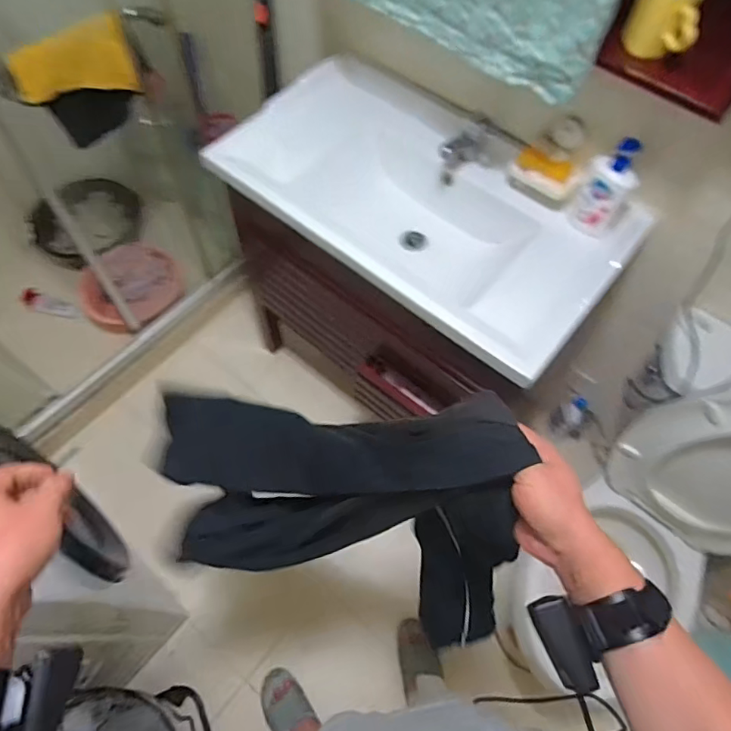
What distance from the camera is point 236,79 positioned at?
4.299 ft

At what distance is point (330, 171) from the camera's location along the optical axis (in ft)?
3.799

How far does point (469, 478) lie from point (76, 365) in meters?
1.950

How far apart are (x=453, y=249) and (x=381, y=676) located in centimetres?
113.8

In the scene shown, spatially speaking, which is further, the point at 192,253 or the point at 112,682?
the point at 192,253

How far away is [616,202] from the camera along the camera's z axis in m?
0.984

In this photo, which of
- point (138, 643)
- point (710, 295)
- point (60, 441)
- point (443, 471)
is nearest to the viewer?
point (443, 471)

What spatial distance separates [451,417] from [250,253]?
0.924 metres

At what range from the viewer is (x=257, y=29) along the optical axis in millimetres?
1232

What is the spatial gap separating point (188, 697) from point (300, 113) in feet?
4.835

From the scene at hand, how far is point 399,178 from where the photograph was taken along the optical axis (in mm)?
1179

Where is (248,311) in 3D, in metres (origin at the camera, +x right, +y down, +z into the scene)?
(-0.413, -0.191, 1.808)

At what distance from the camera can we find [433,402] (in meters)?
1.251

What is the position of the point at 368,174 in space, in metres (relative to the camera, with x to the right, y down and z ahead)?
(0.006, -0.440, 1.179)

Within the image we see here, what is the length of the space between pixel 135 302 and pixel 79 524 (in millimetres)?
880

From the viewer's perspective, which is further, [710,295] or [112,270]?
[112,270]

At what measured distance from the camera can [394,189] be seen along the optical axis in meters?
1.190

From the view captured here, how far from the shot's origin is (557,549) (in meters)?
0.447

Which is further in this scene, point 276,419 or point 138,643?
point 138,643

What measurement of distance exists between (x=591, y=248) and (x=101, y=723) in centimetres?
142.2

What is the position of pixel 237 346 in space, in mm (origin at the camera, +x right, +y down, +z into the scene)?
(-453, -69, 1822)

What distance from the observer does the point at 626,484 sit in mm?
1187

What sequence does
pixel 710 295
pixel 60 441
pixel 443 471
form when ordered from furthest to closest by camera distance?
pixel 60 441 → pixel 710 295 → pixel 443 471
